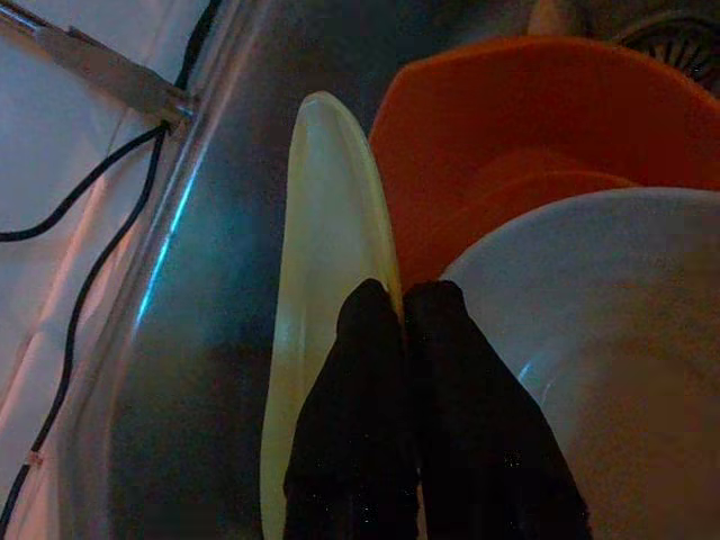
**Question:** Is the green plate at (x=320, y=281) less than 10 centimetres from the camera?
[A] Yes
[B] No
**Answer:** B

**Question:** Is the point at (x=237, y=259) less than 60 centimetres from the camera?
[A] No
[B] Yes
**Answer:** B

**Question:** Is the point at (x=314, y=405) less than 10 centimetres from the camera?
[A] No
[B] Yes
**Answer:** B

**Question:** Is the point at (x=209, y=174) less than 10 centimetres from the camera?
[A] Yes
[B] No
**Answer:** B

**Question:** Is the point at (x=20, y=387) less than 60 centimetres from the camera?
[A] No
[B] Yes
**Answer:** B

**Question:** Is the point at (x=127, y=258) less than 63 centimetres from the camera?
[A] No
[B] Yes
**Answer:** B

